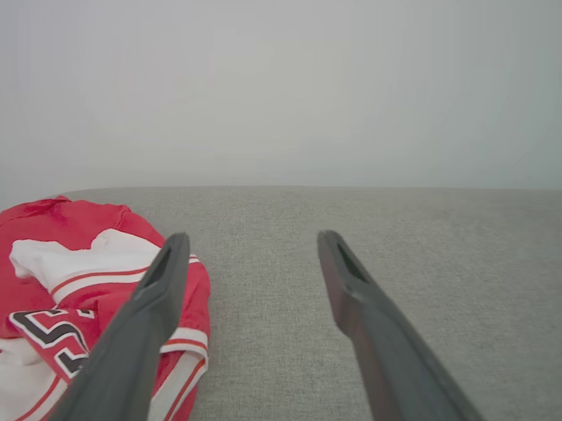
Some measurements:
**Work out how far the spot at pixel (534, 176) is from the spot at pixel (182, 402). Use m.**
0.785 m

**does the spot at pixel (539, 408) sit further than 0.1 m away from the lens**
Yep

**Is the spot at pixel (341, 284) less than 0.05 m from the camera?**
Nope

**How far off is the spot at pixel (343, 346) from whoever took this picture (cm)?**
24.2 cm

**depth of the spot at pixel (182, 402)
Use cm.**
19.5 cm

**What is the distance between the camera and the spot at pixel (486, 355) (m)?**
0.243 m

